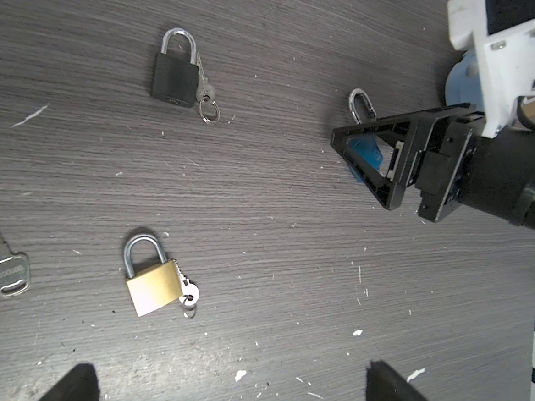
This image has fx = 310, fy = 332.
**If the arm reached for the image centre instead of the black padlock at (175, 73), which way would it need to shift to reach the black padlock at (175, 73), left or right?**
left

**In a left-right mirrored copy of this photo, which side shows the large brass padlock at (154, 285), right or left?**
right

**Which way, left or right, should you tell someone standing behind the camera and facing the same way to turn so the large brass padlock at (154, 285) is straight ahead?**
left

